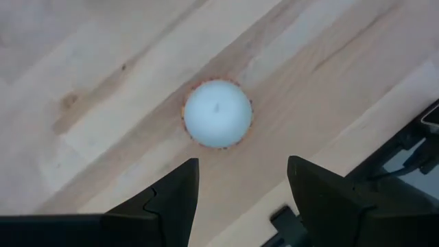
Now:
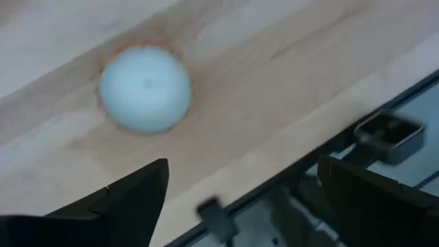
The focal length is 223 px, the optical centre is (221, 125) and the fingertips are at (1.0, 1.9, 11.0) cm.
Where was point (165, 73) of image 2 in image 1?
[228, 98]
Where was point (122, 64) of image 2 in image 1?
[197, 97]
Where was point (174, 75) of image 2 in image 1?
[235, 99]
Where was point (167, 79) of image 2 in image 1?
[231, 102]
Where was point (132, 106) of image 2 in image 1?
[208, 128]
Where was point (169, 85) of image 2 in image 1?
[233, 107]
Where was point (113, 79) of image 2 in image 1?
[192, 110]
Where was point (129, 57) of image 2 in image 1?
[202, 91]
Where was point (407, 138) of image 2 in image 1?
out of view
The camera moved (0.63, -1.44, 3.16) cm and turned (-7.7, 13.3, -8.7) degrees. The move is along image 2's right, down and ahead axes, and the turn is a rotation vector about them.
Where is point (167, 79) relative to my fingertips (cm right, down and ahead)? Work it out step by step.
In image 1: (231, 102)
Lens distortion: small
With the camera's turn undone = (231, 102) rotated by (7.7, -13.3, 8.7) degrees = (184, 68)
Parallax in x = 184 − 167 = 17 px
Pixels from centre = 184 − 221 = -37 px
Depth = (focal length × move right − pixels from centre × move ahead) ÷ parallax = (223 × 0.63 − (-37) × 3.16) ÷ 17 = (140.49 − (-116.92)) ÷ 17 = 257.41 ÷ 17 = 15.1 cm
Right of the camera = (x − centre x) × depth ÷ focal length = (167 − 221) × 15.1 ÷ 223 = -3.7 cm
Down from the camera = (y − centre y) × depth ÷ focal length = (79 − 125) × 15.1 ÷ 223 = -3.1 cm
From the fingertips = (right, down, depth) − fingertips = (-3.7, -3.1, 15.1) − (1.0, 1.9, 11.0) = (-4.7, -5.0, 4.1) cm
Would the fingertips close on that exact spot? no
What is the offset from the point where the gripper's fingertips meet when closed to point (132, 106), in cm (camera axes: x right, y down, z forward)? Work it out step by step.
In image 1: (208, 128)
Lens distortion: small
With the camera's turn undone = (208, 128) rotated by (7.7, -13.3, 8.7) degrees = (156, 91)
Parallax in x = 156 − 132 = 24 px
Pixels from centre = 156 − 221 = -65 px
Depth = (focal length × move right − pixels from centre × move ahead) ÷ parallax = (223 × 0.63 − (-65) × 3.16) ÷ 24 = (140.49 − (-205.4)) ÷ 24 = 345.89 ÷ 24 = 14.4 cm
Right of the camera = (x − centre x) × depth ÷ focal length = (132 − 221) × 14.4 ÷ 223 = -5.7 cm
Down from the camera = (y − centre y) × depth ÷ focal length = (106 − 125) × 14.4 ÷ 223 = -1.2 cm
From the fingertips = (right, down, depth) − fingertips = (-5.7, -1.2, 14.4) − (1.0, 1.9, 11.0) = (-6.7, -3.1, 3.4) cm
Would the fingertips close on that exact spot? no
